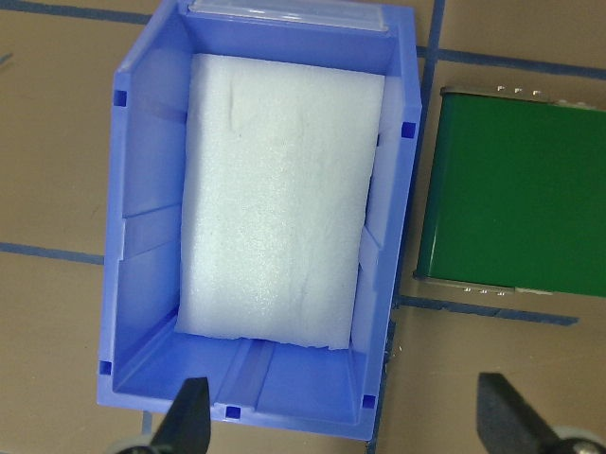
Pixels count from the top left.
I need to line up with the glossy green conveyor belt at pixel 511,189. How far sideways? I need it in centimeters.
It's 16 cm right.
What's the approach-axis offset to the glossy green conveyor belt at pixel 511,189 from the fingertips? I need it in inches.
8 in ahead.
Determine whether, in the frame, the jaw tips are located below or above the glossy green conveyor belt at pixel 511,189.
In the frame, the jaw tips are below the glossy green conveyor belt at pixel 511,189.
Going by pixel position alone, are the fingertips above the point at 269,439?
Yes.
